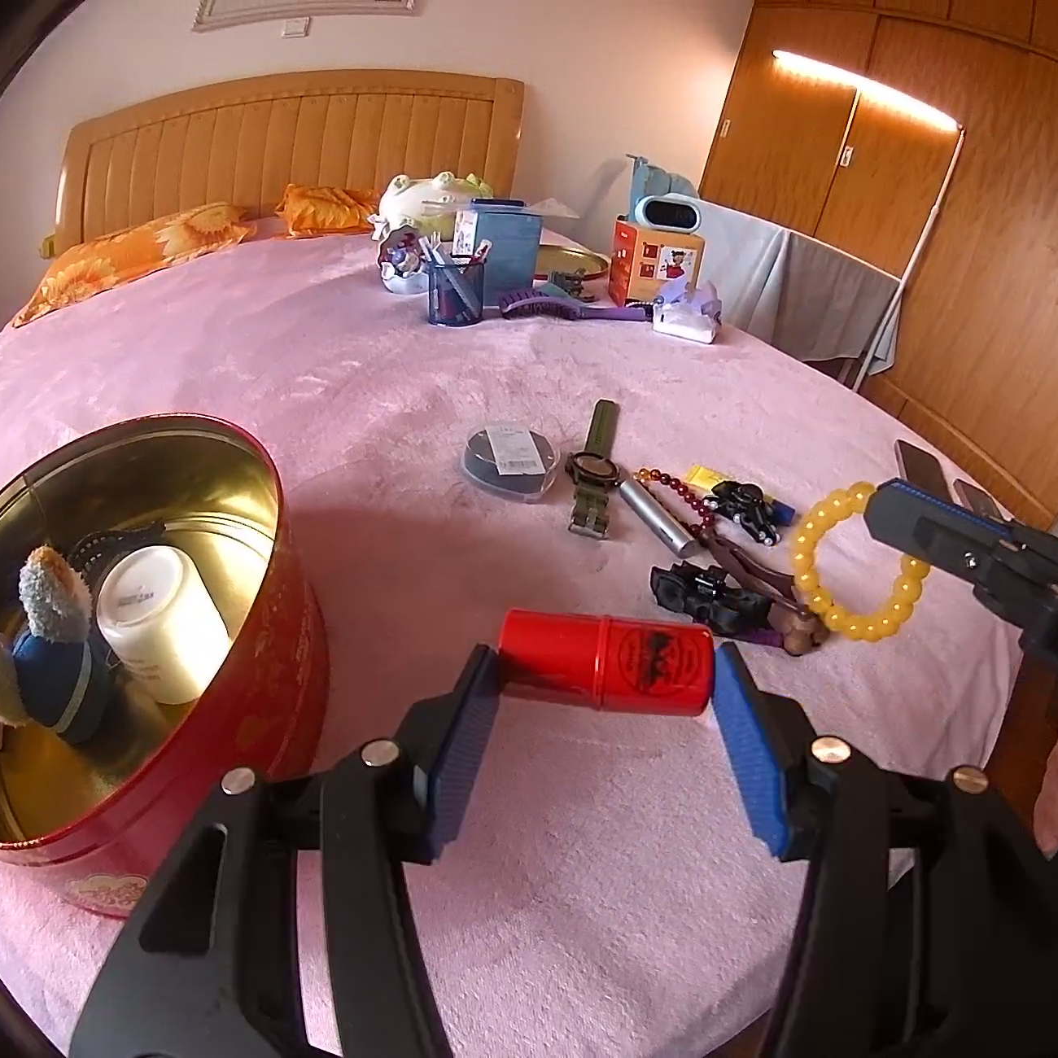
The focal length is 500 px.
(1) Does the small red cylindrical metal canister @ 570,659 measure less than 0.01 meters from side to side?
Solution: no
(2) Quick one: depth of the pink plush blanket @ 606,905, in m?
Solution: 0.151
(3) Kindly provide the distance between the small red cylindrical metal canister @ 570,659 and the pink plush blanket @ 606,905. Answer in m.
Solution: 0.116
(4) Please estimate the real-world length of the small red cylindrical metal canister @ 570,659, taking its longest visible dimension. Answer in m.
Solution: 0.052
